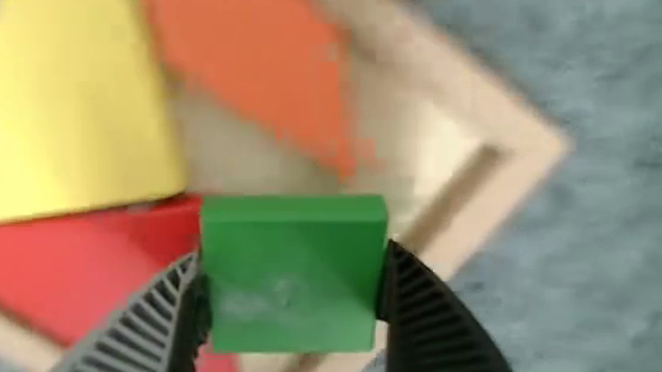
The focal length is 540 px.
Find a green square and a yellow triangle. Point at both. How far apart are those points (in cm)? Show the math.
Green square: pixel (292, 264), depth ≈ 11.3 cm
Yellow triangle: pixel (54, 123), depth ≈ 12.1 cm
Offset in the image plane ≈ 6.1 cm
Depth offset = 12.1 − 11.3 = 0.8 cm
Total distance = √(offset in the image plane² + depth offset²) = √(6.1² + 0.8²) = 6.2 cm
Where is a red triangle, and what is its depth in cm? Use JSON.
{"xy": [59, 273], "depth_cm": 13.5}
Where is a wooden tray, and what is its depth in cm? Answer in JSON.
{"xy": [462, 148], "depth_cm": 13.0}
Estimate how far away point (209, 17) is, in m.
0.115
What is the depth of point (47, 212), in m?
0.129
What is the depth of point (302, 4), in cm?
11.5
